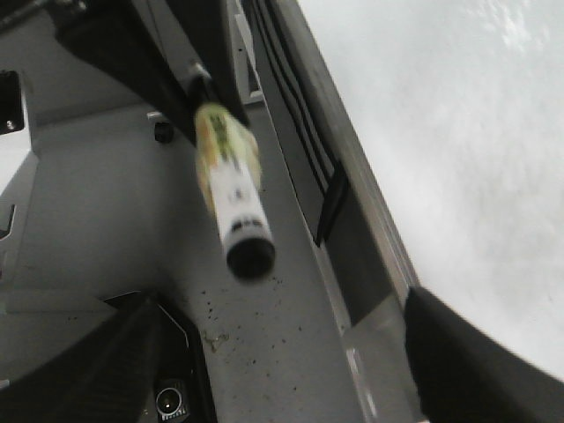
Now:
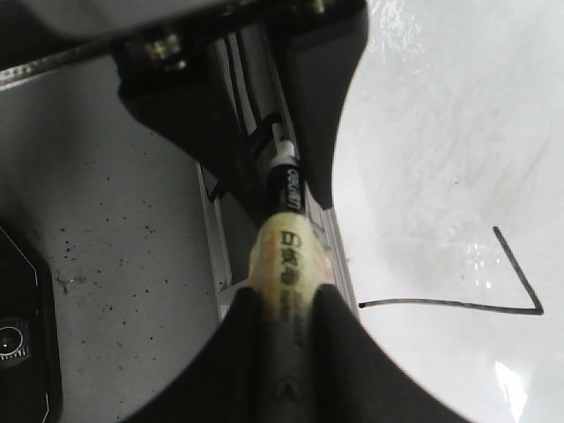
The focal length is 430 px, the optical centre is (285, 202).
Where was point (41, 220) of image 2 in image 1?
[186, 287]
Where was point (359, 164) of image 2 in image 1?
[419, 193]
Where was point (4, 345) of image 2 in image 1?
[167, 406]
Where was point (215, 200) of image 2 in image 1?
[321, 244]
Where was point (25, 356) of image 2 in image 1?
[185, 414]
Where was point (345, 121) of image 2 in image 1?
[398, 153]
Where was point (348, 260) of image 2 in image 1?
hidden
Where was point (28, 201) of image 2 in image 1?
[173, 272]
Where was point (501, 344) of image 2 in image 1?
out of view
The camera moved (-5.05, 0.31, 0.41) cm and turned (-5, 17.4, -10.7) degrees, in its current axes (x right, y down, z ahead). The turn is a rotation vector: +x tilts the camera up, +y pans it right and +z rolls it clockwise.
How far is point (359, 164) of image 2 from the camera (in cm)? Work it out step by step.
Match in image 1: (419, 193)
Lens distortion: small
With the camera's turn undone = (419, 193) rotated by (5, -17.4, 10.7) degrees = (288, 169)
Shift in x = 288 − 359 = -71 px
Pixels from centre = 288 − 285 = 3 px
Depth = (focal length × move right − pixels from centre × move ahead) ÷ shift = (430 × (-5.05) − 3 × 0.41) ÷ (-71) = (-2171.5 − 1.23) ÷ (-71) = -2172.73 ÷ (-71) = 30.6 cm
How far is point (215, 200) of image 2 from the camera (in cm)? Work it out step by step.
Match in image 1: (321, 244)
Lens distortion: small
With the camera's turn undone = (321, 244) rotated by (5, -17.4, 10.7) degrees = (184, 200)
Shift in x = 184 − 215 = -31 px
Pixels from centre = 184 − 285 = -101 px
Depth = (focal length × move right − pixels from centre × move ahead) ÷ shift = (430 × (-5.05) − (-101) × 0.41) ÷ (-31) = (-2171.5 − (-41.41)) ÷ (-31) = -2130.09 ÷ (-31) = 68.7 cm
